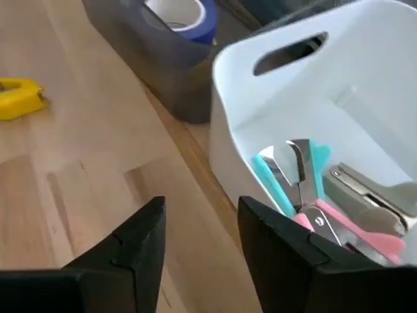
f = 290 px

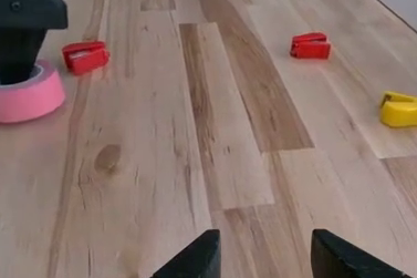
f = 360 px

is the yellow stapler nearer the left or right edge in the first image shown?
Left.
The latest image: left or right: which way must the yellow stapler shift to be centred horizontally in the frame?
Left.
